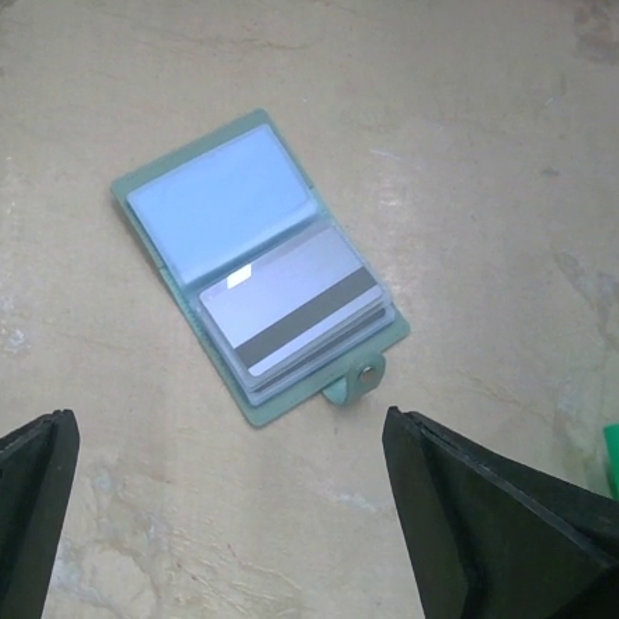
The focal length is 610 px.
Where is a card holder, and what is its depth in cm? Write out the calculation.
Pixel: (279, 294)
Opposite edges: (190, 144), (346, 401)
Apparent size = sqrt((346 - 190)^2 + (401 - 144)^2) = 301 px
Actual size ≈ 17.1 cm
Distance = focal length * actual size / apparent size = 610 * 17.1 / 301 = 34.7 cm
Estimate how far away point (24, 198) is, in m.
0.352
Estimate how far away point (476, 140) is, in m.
0.382
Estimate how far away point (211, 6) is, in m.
0.403
